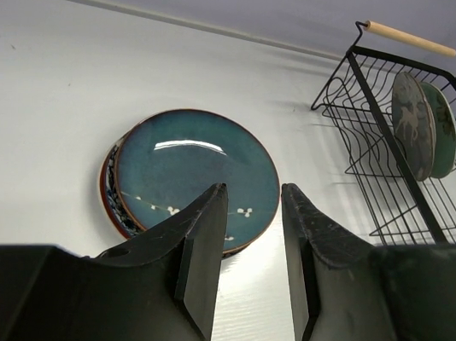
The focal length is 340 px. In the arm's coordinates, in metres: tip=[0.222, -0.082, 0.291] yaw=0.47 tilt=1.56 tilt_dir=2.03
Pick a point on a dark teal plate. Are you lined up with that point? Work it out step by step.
Dark teal plate: pixel (183, 151)
Going straight down, the gripper lands at: (150, 317)
Offset right in the image: about 0.000 m
Offset up in the image: about 0.205 m
Image right, in the arm's axes = (cos(yaw), sin(yaw)) = (cos(0.47), sin(0.47)) = (0.892, 0.453)
Image up, in the arm's axes = (-sin(yaw), cos(yaw)) = (-0.453, 0.892)
Move = offset right * image right + offset up * image up = 0.000 * (0.892, 0.453) + 0.205 * (-0.453, 0.892) = (-0.093, 0.183) m
New position = tip + move = (0.222, -0.082) + (-0.093, 0.183) = (0.129, 0.101) m
Length of the move = sqrt((-0.093)^2 + 0.183^2) = 0.205 m
Lined up (within 0.02 m)? 0.205 >= 0.02, so no
